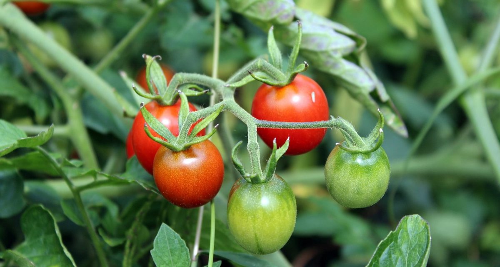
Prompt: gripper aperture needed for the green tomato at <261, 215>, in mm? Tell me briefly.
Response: A gripper closing on the green tomato at <261, 215> needs an opening of about 24 millimetres.

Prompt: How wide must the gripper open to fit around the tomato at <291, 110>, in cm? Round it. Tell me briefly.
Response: The tomato at <291, 110> has a width of 3 centimetres.

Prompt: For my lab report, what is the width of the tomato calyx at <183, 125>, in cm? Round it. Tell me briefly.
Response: The tomato calyx at <183, 125> measures 3 centimetres across.

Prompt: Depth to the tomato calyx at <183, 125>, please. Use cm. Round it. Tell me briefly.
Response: Looking through the camera, the tomato calyx at <183, 125> is about 27 centimetres away.

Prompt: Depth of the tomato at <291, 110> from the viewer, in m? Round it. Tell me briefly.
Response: The distance from the camera to the tomato at <291, 110> is 0.29 metres.

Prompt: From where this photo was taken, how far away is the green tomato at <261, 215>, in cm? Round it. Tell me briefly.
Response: The estimated depth of the green tomato at <261, 215> from the camera is 26 centimetres.

